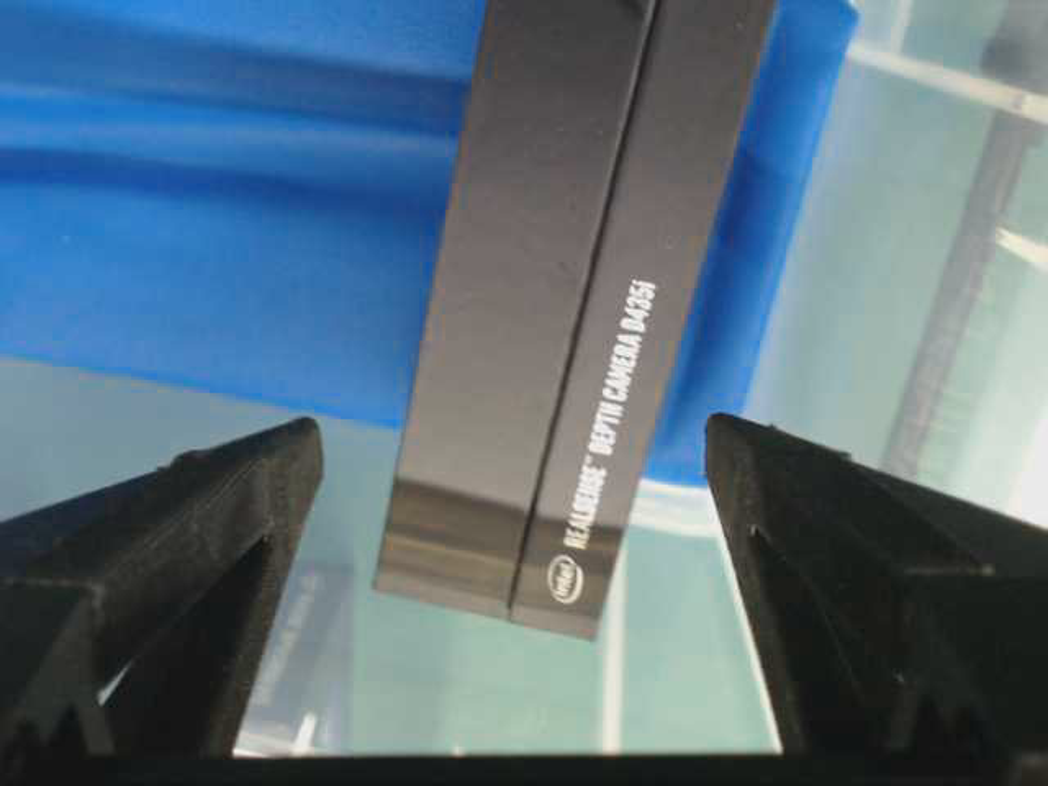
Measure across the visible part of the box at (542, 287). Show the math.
Actual size ≈ 5.1 cm
Opposite edges: (438, 262), (685, 321)
Apparent size = √((685 − 438)² + (321 − 262)²) = 254 px
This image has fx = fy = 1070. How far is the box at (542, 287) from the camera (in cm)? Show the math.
Distance from the camera = focal length × actual size ÷ apparent size = 1070 × 5.1 ÷ 254 = 21.5 cm
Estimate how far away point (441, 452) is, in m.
0.23
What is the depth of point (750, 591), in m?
0.14
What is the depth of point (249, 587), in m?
0.13
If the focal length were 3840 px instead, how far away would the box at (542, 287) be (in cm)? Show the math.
Distance from the camera = focal length × actual size ÷ apparent size = 3840 × 5.1 ÷ 254 = 77.1 cm
